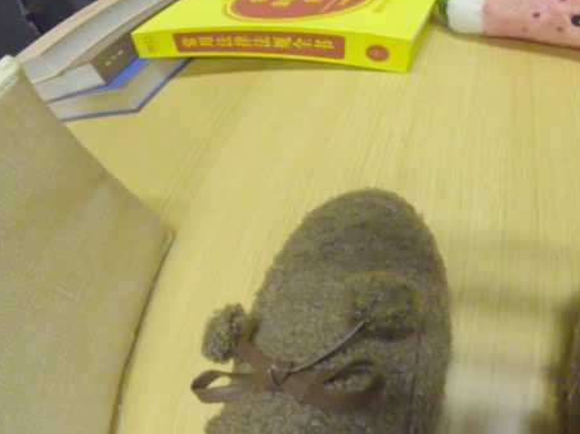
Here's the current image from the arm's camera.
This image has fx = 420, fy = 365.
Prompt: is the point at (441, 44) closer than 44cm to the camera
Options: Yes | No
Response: Yes

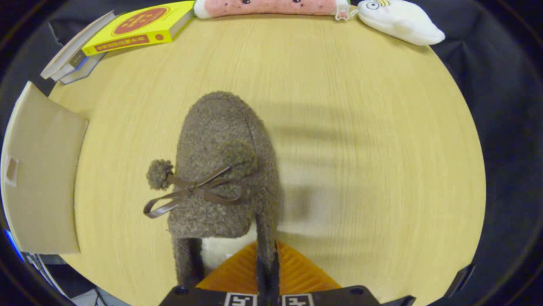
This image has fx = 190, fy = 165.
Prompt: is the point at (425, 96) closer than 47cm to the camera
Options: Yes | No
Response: Yes

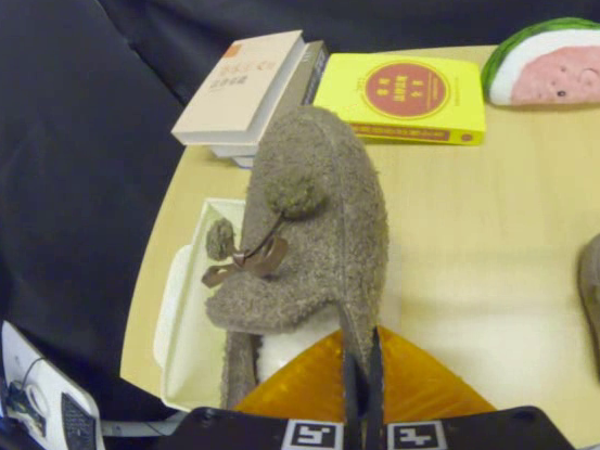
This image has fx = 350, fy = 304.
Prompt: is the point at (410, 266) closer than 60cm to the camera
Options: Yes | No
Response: Yes

